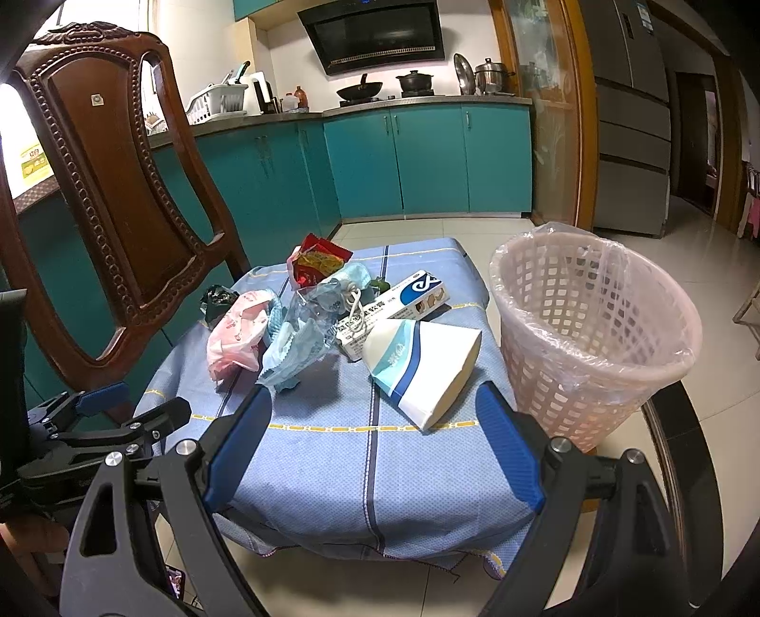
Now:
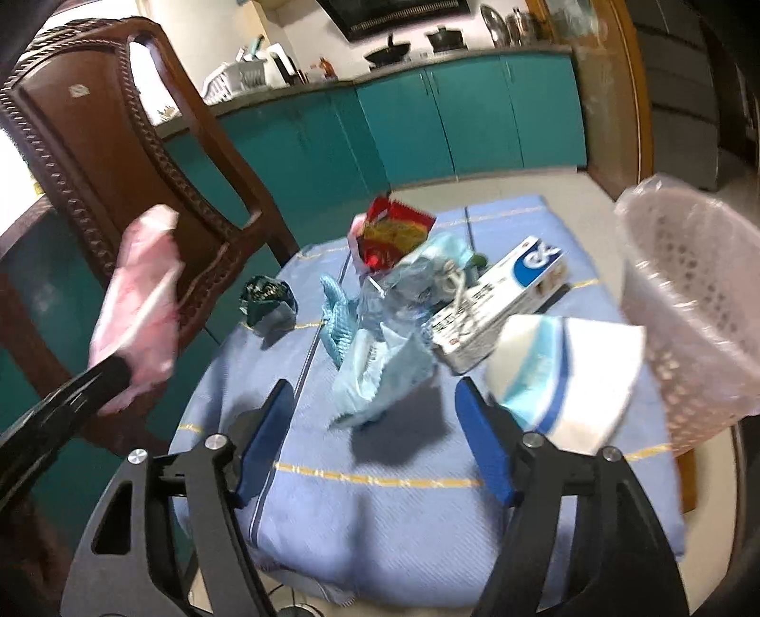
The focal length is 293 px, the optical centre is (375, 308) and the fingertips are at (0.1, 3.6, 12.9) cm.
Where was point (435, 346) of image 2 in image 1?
[337, 341]
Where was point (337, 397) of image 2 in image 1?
[265, 362]
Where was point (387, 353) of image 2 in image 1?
[297, 333]
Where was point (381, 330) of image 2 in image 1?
[298, 323]
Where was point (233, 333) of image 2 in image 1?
[191, 329]
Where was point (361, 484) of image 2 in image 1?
[277, 429]
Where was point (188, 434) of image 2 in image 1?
[153, 397]
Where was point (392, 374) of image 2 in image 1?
[297, 344]
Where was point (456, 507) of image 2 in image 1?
[340, 445]
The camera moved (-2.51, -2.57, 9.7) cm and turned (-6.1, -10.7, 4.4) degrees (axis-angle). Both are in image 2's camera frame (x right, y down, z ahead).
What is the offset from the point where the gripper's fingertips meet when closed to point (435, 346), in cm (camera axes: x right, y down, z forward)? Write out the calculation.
Same point in image 1: (337, 341)
Lens distortion: small
With the camera's turn undone = (337, 341) rotated by (6.1, 10.7, -4.4) degrees = (393, 310)
Parallax in x = 393 - 435 = -42 px
Pixels from centre = 393 - 375 = 18 px
Depth = (focal length * move right - pixels from centre * move ahead) / parallax = (293 * (-2.51) - 18 * 9.7) / (-42) = (-735.43 - 174.6) / (-42) = -910.03 / (-42) = 21.7 cm
Right of the camera = (x - centre x) * depth / focal length = (435 - 375) * 21.7 / 293 = 4.4 cm
Down from the camera = (y - centre y) * depth / focal length = (346 - 308) * 21.7 / 293 = 2.8 cm
From the fingertips = (right, down, depth) - fingertips = (4.4, 2.8, 21.7) - (0.1, 3.6, 12.9) = (4.3, -0.8, 8.8) cm
If I closed now, would that point be between the fingertips? no
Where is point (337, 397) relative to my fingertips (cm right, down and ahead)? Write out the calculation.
Same point in image 1: (265, 362)
Lens distortion: small
With the camera's turn undone = (265, 362) rotated by (6.1, 10.7, -4.4) degrees = (328, 334)
Parallax in y = 334 - 397 = -63 px
Pixels from centre = 334 - 308 = 26 px
Depth = (focal length * move down - pixels from centre * move ahead) / parallax = (293 * (-2.57) - 26 * 9.7) / (-63) = (-753.01 - 252.2) / (-63) = -1005.21 / (-63) = 16.0 cm
Right of the camera ≈ -2.2 cm
Down from the camera ≈ 5.0 cm
From the fingertips = (right, down, depth) - fingertips = (-2.2, 5.0, 16.0) - (0.1, 3.6, 12.9) = (-2.3, 1.4, 3.1) cm
If I closed now, would that point be between the fingertips? no
